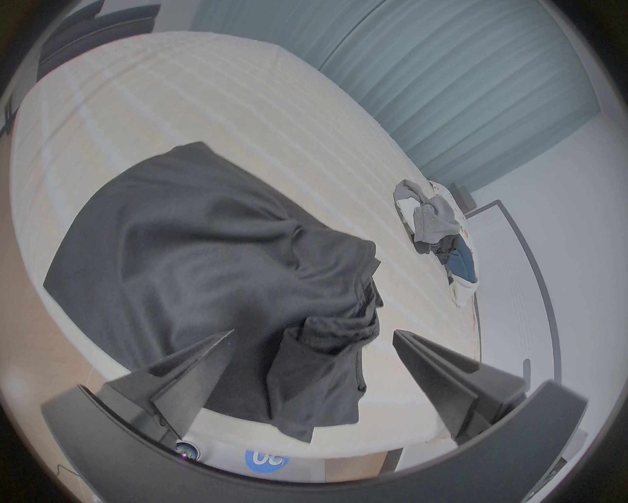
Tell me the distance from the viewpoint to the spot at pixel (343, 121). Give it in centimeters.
47.7 cm
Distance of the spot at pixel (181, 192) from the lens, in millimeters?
119 mm
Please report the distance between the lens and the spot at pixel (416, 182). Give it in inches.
30.2 in
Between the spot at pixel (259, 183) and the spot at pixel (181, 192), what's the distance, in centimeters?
8.3 cm
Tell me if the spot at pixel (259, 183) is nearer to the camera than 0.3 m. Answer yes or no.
yes
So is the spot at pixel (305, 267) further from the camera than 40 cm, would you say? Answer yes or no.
no
